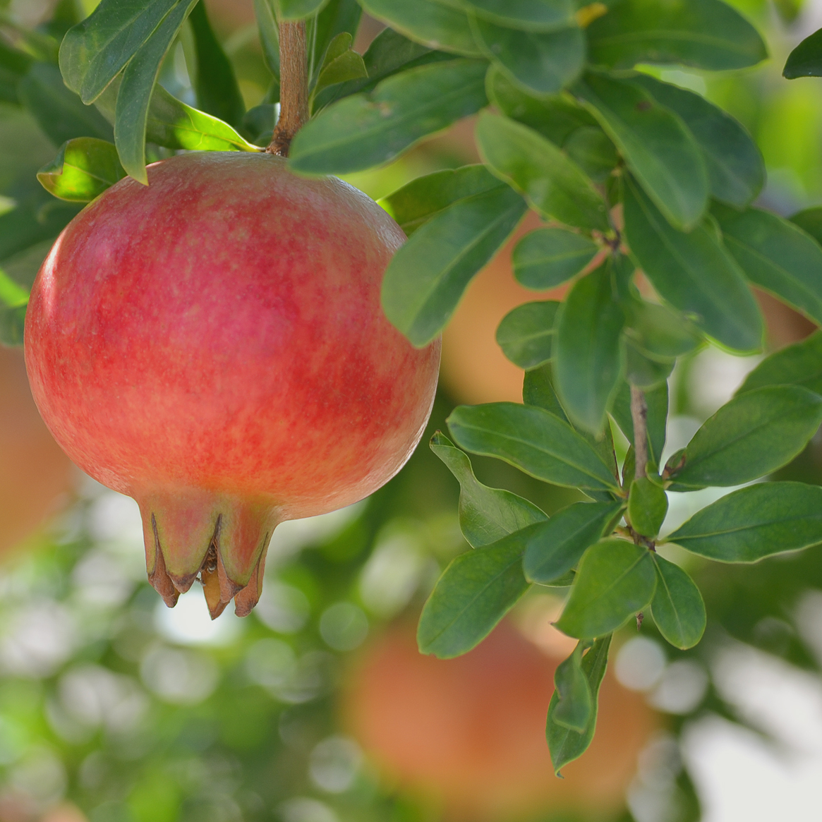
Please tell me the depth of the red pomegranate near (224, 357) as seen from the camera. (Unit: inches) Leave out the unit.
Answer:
14.6
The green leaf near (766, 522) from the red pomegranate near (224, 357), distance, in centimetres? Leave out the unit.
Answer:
13.0
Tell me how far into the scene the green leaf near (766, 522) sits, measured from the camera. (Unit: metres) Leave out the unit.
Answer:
0.394
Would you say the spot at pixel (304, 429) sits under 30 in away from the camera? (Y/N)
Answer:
Y
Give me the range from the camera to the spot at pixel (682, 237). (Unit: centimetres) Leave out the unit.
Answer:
34.9
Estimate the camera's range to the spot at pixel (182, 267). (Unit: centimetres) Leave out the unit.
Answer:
37.7
